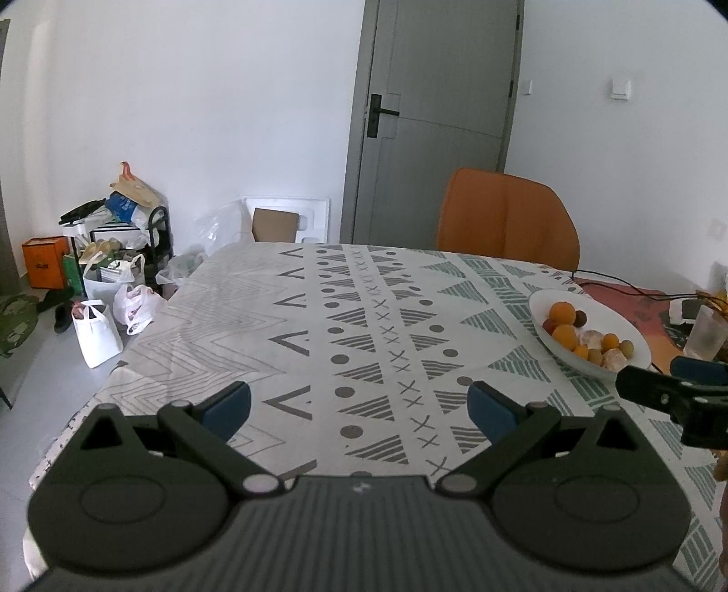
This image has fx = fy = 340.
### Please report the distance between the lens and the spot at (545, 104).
I'd say 125.3 cm.

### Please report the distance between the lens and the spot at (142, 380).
I'd say 27.1 cm.

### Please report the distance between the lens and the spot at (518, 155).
I'd say 155.5 cm.

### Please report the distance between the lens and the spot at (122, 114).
I'd say 131.8 cm.

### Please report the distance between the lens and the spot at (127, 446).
I'd say 6.0 cm.

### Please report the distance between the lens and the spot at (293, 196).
I'd say 171.7 cm.

